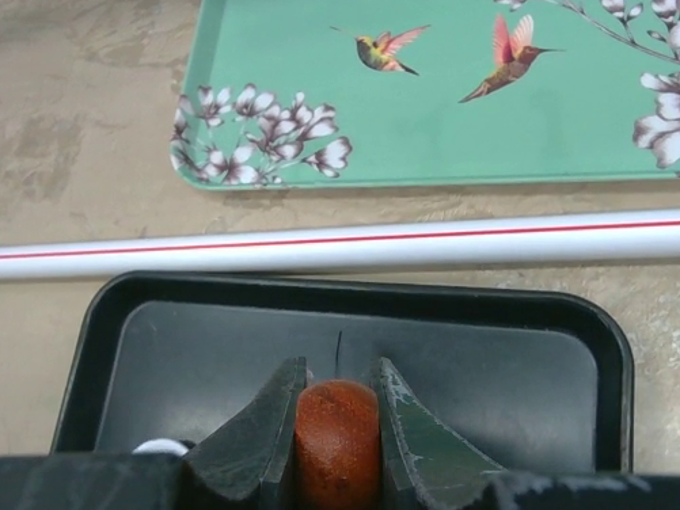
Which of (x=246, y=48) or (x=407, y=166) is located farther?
(x=246, y=48)

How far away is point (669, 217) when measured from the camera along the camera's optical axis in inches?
11.62

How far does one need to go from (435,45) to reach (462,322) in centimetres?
19.2

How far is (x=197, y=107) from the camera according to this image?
451 millimetres

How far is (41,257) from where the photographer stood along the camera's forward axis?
429mm

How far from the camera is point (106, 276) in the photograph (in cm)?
41.9

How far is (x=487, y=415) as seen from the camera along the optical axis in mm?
318

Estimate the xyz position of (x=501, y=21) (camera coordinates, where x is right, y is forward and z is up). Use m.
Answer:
(0.106, 0.390, 0.154)

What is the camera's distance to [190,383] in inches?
15.20

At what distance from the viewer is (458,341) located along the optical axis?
335 millimetres

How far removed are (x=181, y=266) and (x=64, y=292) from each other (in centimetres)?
12.0

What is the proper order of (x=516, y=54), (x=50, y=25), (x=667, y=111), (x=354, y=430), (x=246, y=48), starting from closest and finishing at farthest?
1. (x=354, y=430)
2. (x=667, y=111)
3. (x=516, y=54)
4. (x=246, y=48)
5. (x=50, y=25)

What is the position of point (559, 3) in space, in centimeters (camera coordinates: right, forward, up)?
(14.2, 38.1, 16.2)

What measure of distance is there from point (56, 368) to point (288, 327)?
0.186m

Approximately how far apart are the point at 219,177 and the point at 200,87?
80 millimetres

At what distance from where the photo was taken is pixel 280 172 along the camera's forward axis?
16.21 inches

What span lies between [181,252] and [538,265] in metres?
0.224

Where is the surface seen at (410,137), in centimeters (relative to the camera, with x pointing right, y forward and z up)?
(4.6, 38.6, 7.6)

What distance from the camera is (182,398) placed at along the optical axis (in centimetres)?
38.5

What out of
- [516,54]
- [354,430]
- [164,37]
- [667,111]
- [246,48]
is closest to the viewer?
[354,430]

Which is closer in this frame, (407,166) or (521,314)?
(521,314)

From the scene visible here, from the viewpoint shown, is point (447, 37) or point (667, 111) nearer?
point (667, 111)

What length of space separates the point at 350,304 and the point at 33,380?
9.93 inches
